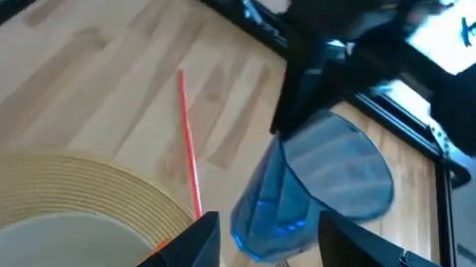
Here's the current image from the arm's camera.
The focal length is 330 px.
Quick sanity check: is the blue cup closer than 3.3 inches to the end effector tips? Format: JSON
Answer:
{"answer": false}
